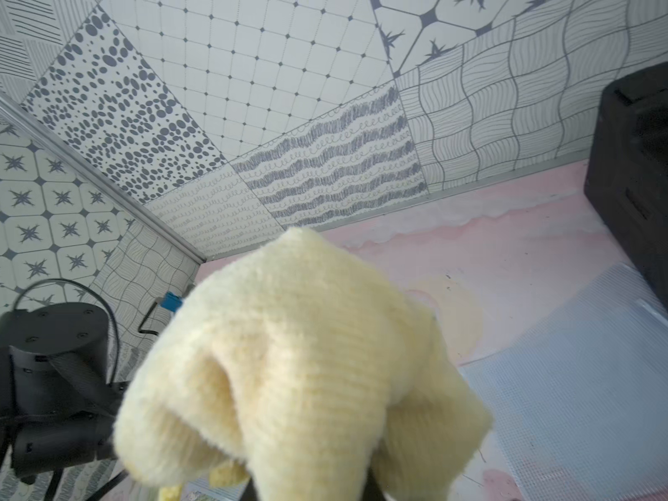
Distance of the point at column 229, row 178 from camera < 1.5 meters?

Yes

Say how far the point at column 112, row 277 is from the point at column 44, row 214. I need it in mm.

Approximately 211 millimeters

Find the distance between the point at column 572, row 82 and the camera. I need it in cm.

Approximately 49.3 centimeters

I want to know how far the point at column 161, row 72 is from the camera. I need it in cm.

Approximately 51.2 centimeters

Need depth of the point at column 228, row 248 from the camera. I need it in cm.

Approximately 90.3 centimeters

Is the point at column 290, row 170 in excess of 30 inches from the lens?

No

